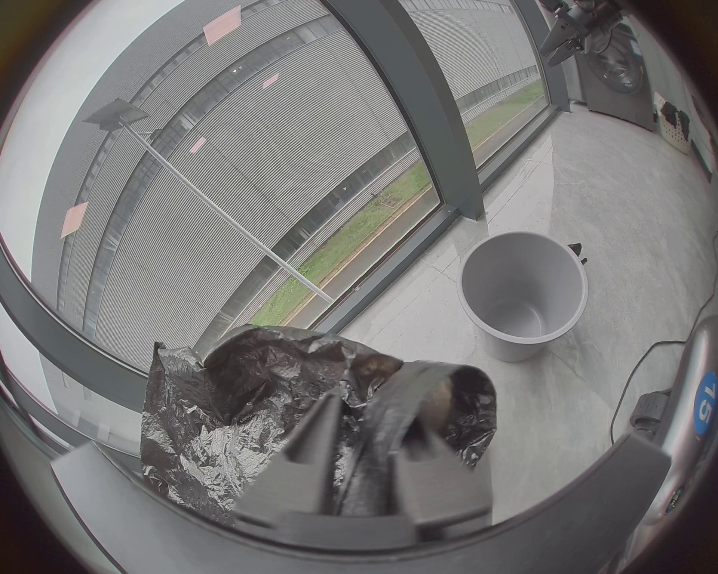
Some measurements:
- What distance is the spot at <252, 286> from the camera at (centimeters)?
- 58.8 cm.
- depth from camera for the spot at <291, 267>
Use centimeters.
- 62.1 cm.
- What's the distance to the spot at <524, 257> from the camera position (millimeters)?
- 326 mm.
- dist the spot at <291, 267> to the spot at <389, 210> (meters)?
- 0.396 m.
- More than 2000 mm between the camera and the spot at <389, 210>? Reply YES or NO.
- NO.
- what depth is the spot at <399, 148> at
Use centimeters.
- 56.2 cm.
